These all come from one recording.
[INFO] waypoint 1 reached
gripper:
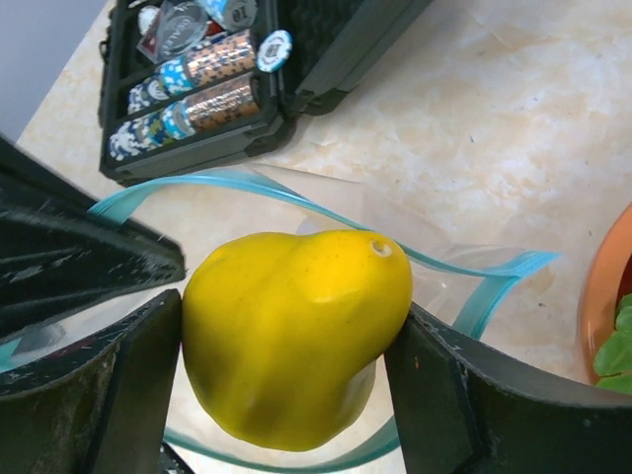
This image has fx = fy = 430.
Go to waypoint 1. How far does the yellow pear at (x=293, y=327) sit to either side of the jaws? right by 0.4 cm
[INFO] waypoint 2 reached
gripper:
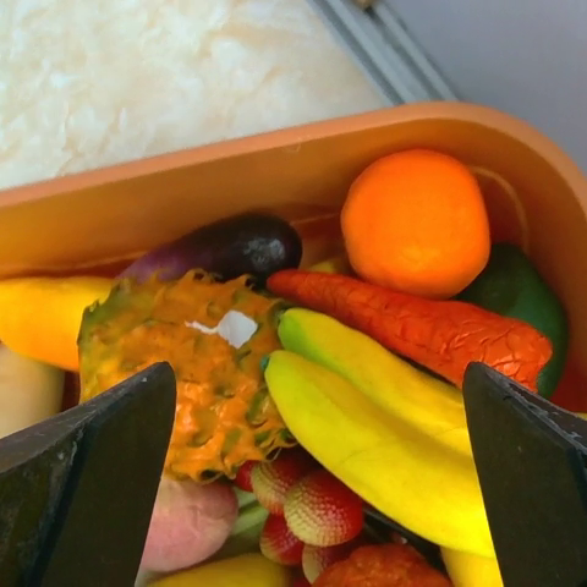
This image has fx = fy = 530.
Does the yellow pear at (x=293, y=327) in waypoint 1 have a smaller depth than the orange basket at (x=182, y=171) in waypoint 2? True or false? true
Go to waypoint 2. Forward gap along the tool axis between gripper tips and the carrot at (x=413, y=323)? 5.8 cm
